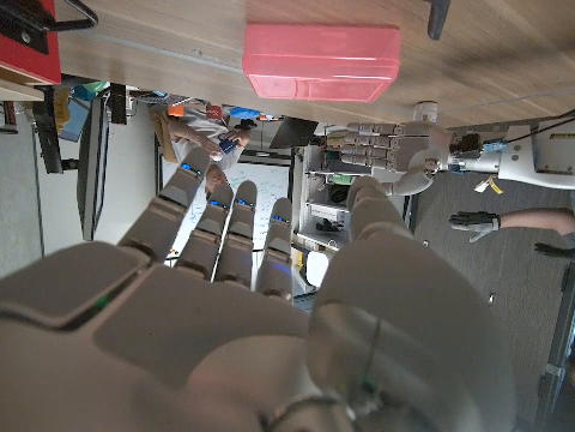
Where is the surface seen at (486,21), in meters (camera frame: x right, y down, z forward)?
(0.231, -0.208, 0.316)

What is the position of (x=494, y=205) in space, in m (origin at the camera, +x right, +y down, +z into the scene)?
(1.393, -0.062, 1.817)

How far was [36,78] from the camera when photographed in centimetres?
27.6

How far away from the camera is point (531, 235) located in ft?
5.472

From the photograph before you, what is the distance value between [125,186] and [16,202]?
2.285 feet

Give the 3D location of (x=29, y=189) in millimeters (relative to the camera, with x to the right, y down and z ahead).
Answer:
(-1715, -164, 1736)

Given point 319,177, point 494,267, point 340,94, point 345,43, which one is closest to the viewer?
point 345,43

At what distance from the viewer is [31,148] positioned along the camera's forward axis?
1.837m

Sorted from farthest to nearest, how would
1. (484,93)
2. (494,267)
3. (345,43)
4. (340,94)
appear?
(494,267) > (484,93) > (340,94) > (345,43)

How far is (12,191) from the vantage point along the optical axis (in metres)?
1.481

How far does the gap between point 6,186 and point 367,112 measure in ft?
6.053

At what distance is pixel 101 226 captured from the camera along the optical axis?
2100mm

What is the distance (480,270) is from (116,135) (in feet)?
9.490

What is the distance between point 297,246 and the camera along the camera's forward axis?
2.747 m

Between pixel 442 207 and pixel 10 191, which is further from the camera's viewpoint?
pixel 442 207

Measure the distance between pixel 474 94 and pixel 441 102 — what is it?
7.6cm

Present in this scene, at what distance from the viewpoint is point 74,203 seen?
200.6 cm

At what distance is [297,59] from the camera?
34.2 centimetres

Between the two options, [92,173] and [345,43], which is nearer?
[345,43]

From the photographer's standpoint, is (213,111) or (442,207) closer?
(213,111)

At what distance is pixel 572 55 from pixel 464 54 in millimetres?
141

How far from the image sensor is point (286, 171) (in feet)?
7.961

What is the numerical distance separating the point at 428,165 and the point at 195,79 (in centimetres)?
48.8
